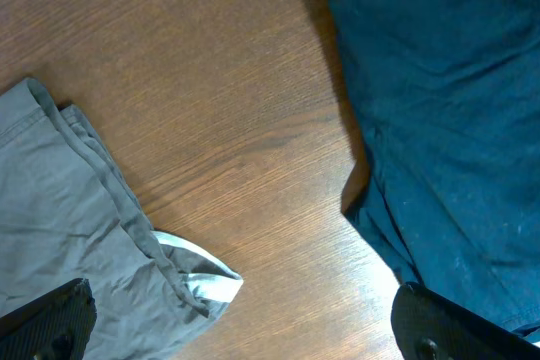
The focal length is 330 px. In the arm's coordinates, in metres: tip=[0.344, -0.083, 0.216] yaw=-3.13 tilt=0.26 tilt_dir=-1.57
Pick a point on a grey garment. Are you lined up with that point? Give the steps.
Grey garment: at (38, 223)
Going straight down, the gripper lands at: (243, 175)
Gap right in the image ~ -0.211 m
Gap up in the image ~ -0.052 m
Image right, in the arm's axes = (cos(yaw), sin(yaw)) = (cos(-3.13), sin(-3.13)) = (-1.000, -0.012)
Image up, in the arm's axes = (-sin(yaw), cos(yaw)) = (0.012, -1.000)
Move = gap right * image right + gap up * image up = -0.211 * (-1.000, -0.012) + (-0.052) * (0.012, -1.000) = (0.210, 0.055) m
New position = tip + move = (0.344, -0.083) + (0.210, 0.055) = (0.554, -0.028) m
Length of the move = sqrt(0.210**2 + 0.055**2) = 0.217 m
Lined up (within 0.02 m)? 0.217 >= 0.02, so no
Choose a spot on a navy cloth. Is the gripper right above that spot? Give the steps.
Navy cloth: at (453, 63)
Going straight down, the gripper lands at: (243, 175)
Gap right in the image ~ 0.171 m
Gap up in the image ~ 0.100 m
Image right, in the arm's axes = (cos(yaw), sin(yaw)) = (cos(-3.13), sin(-3.13)) = (-1.000, -0.012)
Image up, in the arm's axes = (-sin(yaw), cos(yaw)) = (0.012, -1.000)
Move = gap right * image right + gap up * image up = 0.171 * (-1.000, -0.012) + 0.100 * (0.012, -1.000) = (-0.170, -0.102) m
New position = tip + move = (0.344, -0.083) + (-0.170, -0.102) = (0.174, -0.185) m
Length of the move = sqrt((-0.170)**2 + (-0.102)**2) = 0.198 m
Lined up (within 0.02 m)? 0.198 >= 0.02, so no
